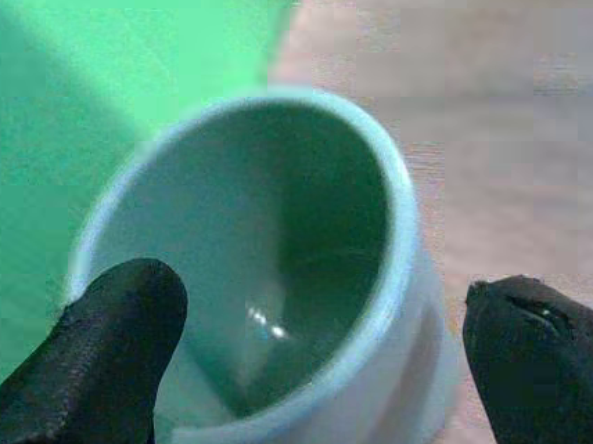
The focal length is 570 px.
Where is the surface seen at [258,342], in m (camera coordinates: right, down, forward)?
(-0.013, 0.040, 0.185)

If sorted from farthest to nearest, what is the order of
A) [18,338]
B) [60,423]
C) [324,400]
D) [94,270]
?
1. [18,338]
2. [94,270]
3. [324,400]
4. [60,423]

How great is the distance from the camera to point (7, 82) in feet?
0.501

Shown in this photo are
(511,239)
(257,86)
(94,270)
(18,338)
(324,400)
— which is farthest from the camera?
(257,86)

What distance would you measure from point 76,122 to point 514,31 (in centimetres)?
16.8

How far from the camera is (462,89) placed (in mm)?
224

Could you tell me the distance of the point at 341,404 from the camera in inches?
4.21

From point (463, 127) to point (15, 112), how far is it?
0.152 m

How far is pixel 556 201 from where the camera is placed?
0.186m

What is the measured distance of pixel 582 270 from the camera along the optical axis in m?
0.173

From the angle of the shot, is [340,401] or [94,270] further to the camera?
[94,270]

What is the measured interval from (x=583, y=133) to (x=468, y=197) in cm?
4.2

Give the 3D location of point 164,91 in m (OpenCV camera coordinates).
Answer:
(-0.048, -0.047, 0.204)

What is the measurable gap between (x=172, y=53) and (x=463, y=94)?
0.364 ft

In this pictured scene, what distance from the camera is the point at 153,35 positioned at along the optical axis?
198 millimetres

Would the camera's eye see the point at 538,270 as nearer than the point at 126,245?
No

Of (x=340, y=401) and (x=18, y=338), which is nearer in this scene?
(x=340, y=401)

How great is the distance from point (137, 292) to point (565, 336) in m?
0.060

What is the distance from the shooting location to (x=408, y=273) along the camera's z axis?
10.7 centimetres

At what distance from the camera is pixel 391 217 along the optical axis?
0.112 meters

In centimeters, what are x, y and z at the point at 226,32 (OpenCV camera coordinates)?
(-2.9, -7.7, 23.3)

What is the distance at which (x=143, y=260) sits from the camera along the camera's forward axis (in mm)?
97

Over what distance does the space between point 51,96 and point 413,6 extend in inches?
6.48
